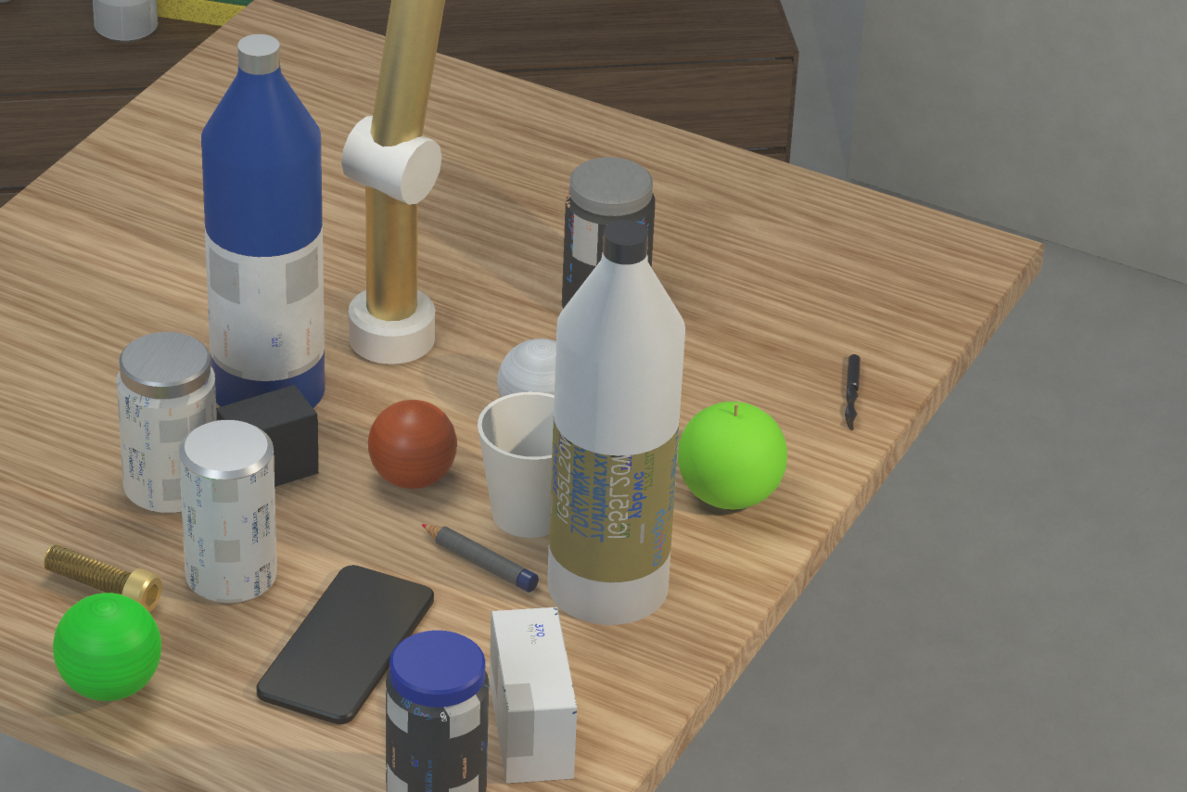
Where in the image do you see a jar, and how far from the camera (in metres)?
(437, 715), 2.162 metres

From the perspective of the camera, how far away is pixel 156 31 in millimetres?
3555

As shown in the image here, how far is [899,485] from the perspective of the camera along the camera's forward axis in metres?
3.909

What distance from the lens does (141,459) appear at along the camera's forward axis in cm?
243.8

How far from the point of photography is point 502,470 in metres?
2.423

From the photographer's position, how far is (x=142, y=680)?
228.3 centimetres

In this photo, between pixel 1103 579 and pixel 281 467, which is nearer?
pixel 281 467

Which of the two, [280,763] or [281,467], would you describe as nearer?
[280,763]

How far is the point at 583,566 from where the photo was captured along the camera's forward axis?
2.363m

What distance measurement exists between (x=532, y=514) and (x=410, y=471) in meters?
0.098

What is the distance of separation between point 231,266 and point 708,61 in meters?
1.368

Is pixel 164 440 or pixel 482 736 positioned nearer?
pixel 482 736

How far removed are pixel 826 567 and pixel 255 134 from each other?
4.959ft

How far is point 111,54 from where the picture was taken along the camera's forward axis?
3516 millimetres

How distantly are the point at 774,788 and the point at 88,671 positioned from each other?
136.3 centimetres

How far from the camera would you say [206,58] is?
117.10 inches

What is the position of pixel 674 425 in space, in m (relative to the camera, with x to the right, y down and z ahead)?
(0.056, 0.020, 2.313)

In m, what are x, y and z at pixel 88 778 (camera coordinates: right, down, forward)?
(-0.525, 0.398, 3.474)
